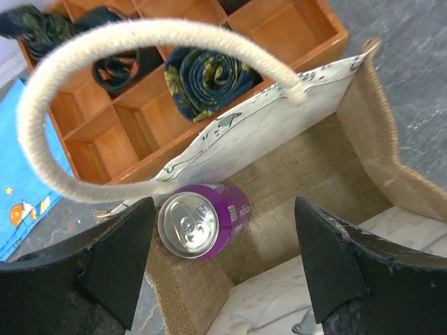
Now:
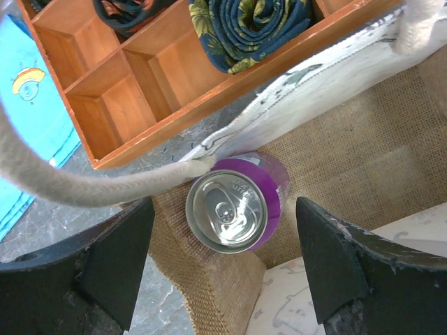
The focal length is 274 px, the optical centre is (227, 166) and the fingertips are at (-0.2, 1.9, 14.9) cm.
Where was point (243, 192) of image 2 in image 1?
[200, 208]
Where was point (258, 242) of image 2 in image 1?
[214, 248]
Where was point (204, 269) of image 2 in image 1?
[172, 269]
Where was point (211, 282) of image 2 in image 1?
[178, 281]
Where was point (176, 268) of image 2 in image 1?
[149, 265]
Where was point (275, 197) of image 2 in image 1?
[227, 212]
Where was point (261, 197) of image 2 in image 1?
[214, 211]
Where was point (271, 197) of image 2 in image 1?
[223, 212]
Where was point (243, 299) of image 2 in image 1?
[207, 301]
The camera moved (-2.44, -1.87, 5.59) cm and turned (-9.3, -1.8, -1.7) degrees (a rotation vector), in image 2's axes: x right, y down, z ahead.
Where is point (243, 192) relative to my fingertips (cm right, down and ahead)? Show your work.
Match in image 1: (200, 208)
Lens distortion: small
Corrected for the turn = (200, 208) rotated by (9.3, 1.8, 1.7) degrees = (208, 162)
Parallax in x = 208 − 243 = -35 px
Pixels from centre = 208 − 227 = -19 px
Depth = (focal length × move right − pixels from centre × move ahead) / parallax = (274 × (-2.44) − (-19) × 5.59) / (-35) = (-668.56 − (-106.21)) / (-35) = -562.35 / (-35) = 16.1 cm
Right of the camera = (x − centre x) × depth / focal length = (243 − 227) × 16.1 / 274 = 0.9 cm
Down from the camera = (y − centre y) × depth / focal length = (192 − 166) × 16.1 / 274 = 1.5 cm
Offset = (right, down, depth) − fingertips = (0.9, 1.5, 16.1) − (-0.2, 1.9, 14.9) = (1.1, -0.4, 1.2) cm
Between the fingers? maybe
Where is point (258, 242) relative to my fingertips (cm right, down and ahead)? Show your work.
Match in image 1: (214, 248)
Lens distortion: small
Corrected for the turn = (214, 248) rotated by (9.3, 1.8, 1.7) degrees = (221, 201)
Parallax in y = 201 − 242 = -41 px
Pixels from centre = 201 − 166 = 35 px
Depth = (focal length × move down − pixels from centre × move ahead) / parallax = (274 × (-1.87) − 35 × 5.59) / (-41) = (-512.38 − 195.65) / (-41) = -708.03 / (-41) = 17.3 cm
Right of the camera = (x − centre x) × depth / focal length = (258 − 227) × 17.3 / 274 = 2.0 cm
Down from the camera = (y − centre y) × depth / focal length = (242 − 166) × 17.3 / 274 = 4.8 cm
Offset = (right, down, depth) − fingertips = (2.0, 4.8, 17.3) − (-0.2, 1.9, 14.9) = (2.2, 2.9, 2.4) cm
Between the fingers? no
